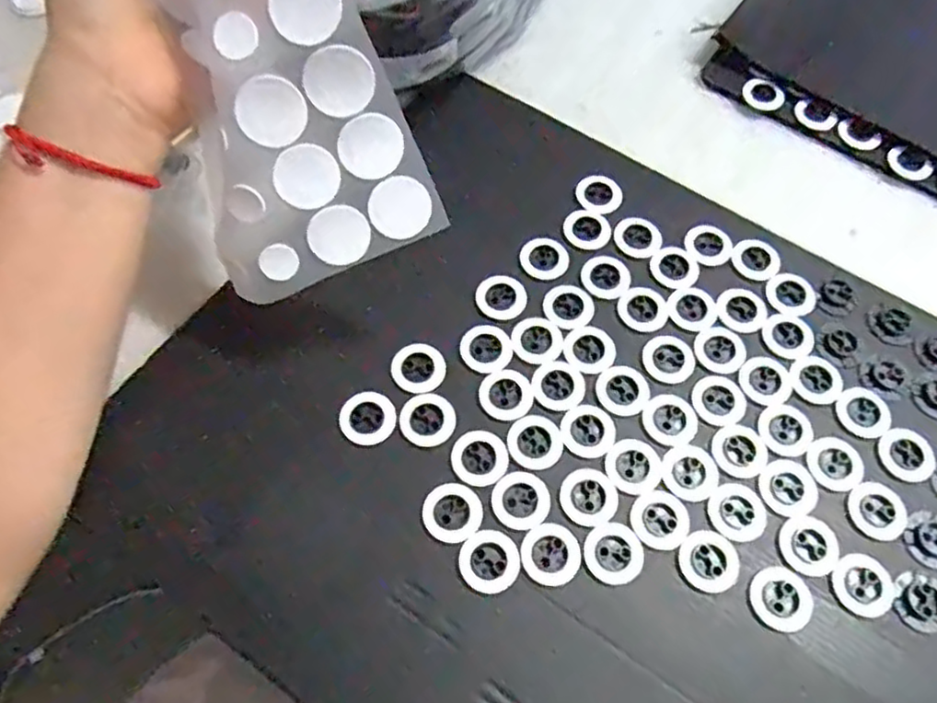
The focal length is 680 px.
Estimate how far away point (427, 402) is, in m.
0.354
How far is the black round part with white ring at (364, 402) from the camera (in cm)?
35.5
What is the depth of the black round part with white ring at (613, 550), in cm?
32.8
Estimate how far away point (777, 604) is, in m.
0.318
